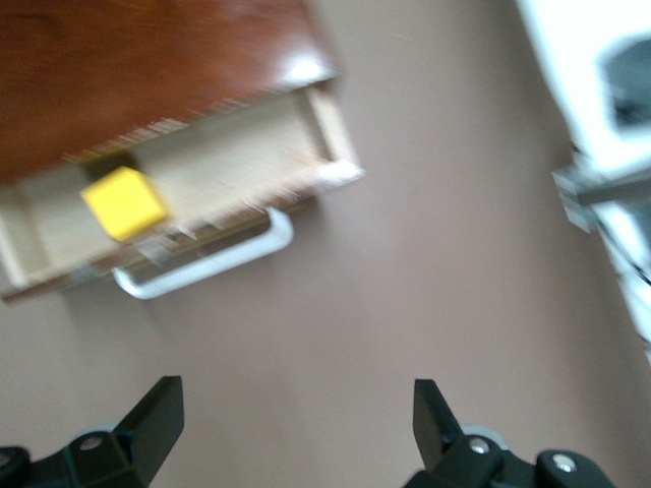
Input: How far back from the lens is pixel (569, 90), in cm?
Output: approx. 53.0 cm
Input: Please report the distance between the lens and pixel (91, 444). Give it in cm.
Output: approx. 10.4 cm
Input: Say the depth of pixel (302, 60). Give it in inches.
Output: approx. 13.4 in
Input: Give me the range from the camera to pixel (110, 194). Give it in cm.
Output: approx. 35.3 cm
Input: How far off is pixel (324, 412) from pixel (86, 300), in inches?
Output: approx. 13.9 in
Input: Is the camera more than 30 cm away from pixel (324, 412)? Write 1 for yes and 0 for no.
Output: 1
